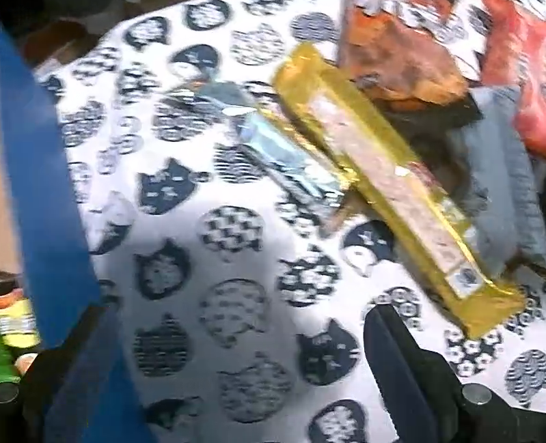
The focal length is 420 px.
Q: which is nearer, point 501,308 or point 132,183
Format: JSON
A: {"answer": "point 501,308"}
Q: Point 225,46 or point 322,387: which one is nearer the camera? Format: JSON
A: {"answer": "point 322,387"}
Q: Does the gap between the lens and point 273,12 exceed 70 cm? Format: JSON
A: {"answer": false}
Q: Camera-to-point 254,222 range (centimetres)? Format: JSON
A: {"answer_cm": 25.8}
